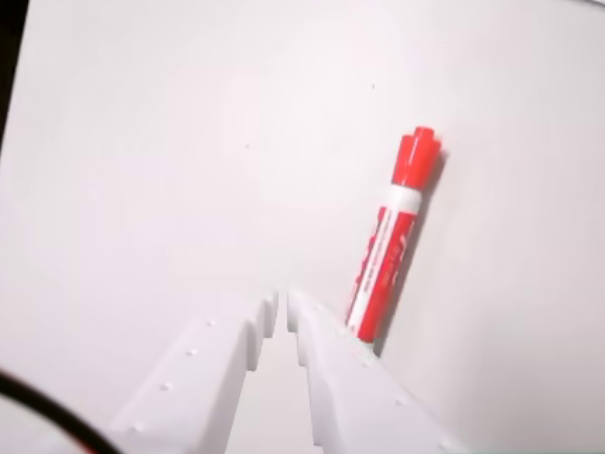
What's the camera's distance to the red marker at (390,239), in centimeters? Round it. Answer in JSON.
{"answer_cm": 25}
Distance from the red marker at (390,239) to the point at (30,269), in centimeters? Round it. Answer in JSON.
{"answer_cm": 26}
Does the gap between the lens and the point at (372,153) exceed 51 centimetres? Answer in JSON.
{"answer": false}
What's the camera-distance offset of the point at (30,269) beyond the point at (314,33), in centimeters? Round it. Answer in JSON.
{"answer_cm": 7}
